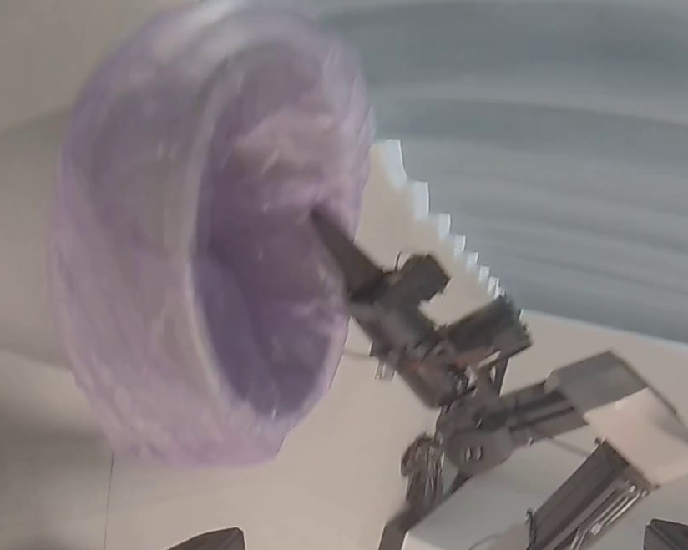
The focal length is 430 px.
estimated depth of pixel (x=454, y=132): 30 in.
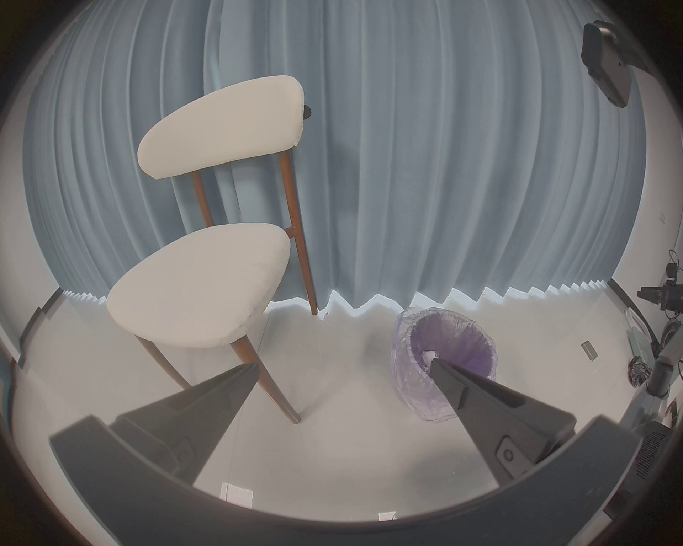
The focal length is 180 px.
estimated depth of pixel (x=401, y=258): 24 in.
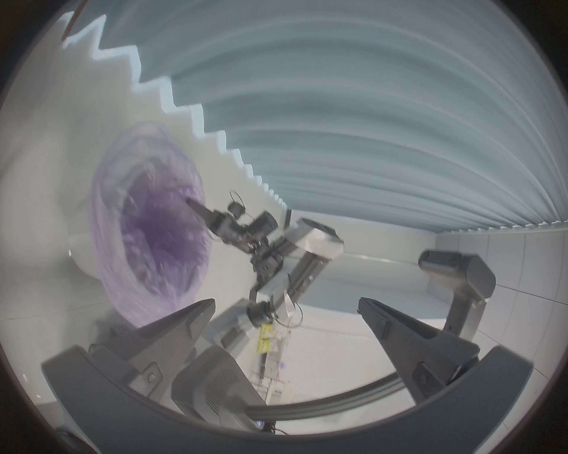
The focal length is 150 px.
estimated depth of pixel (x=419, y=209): 44 in.
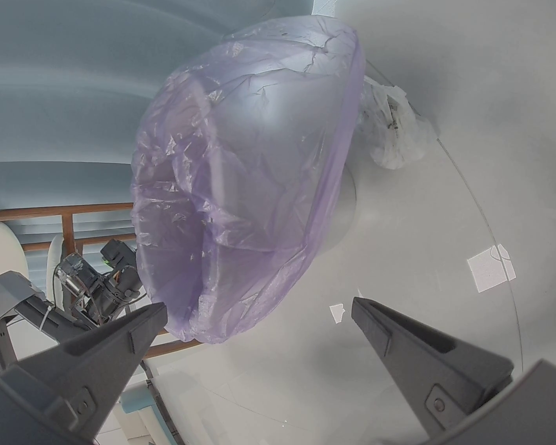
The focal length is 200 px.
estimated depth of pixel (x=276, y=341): 17 in.
